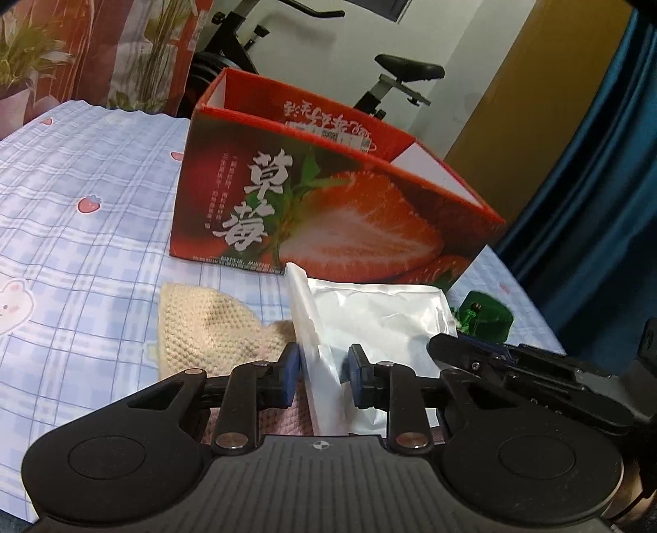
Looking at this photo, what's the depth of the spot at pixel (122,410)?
Maybe 0.062 meters.
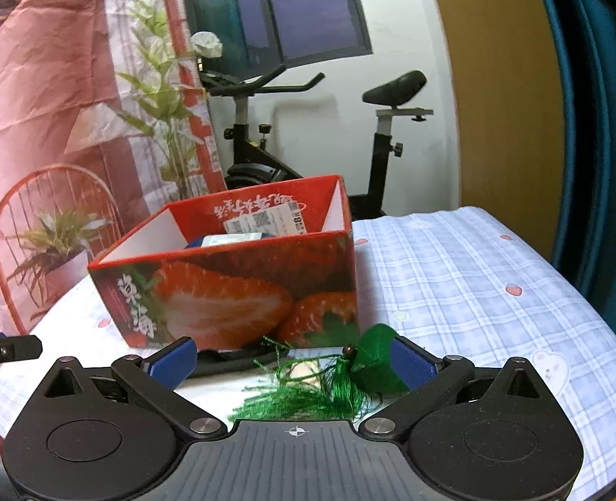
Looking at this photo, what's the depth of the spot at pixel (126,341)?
Maybe 0.334 meters.
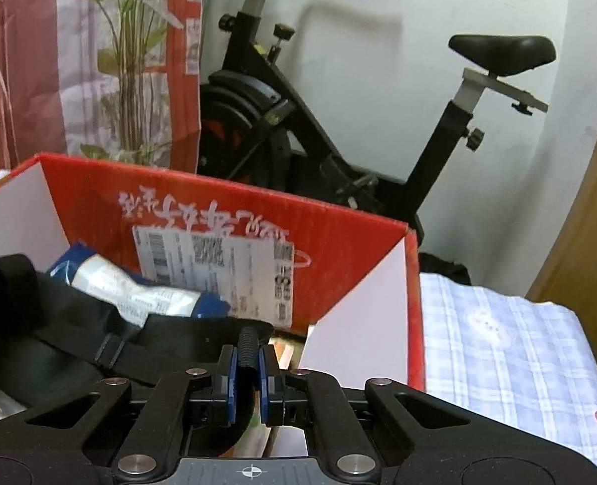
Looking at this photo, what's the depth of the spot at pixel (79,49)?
Maybe 0.561 meters.
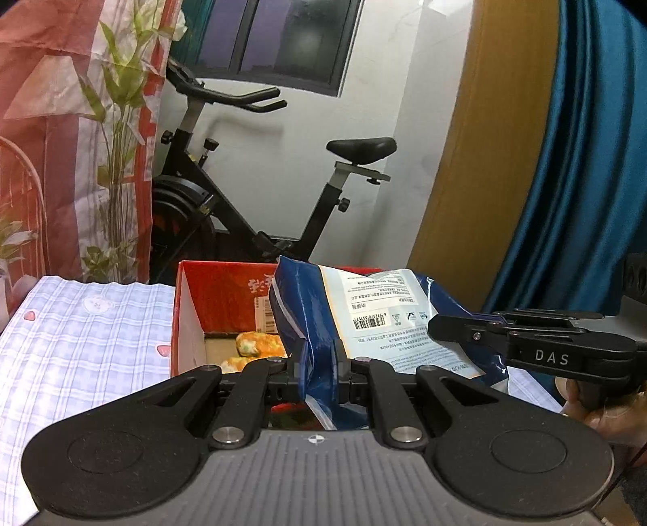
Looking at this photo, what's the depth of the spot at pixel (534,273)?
Maybe 0.761 meters.
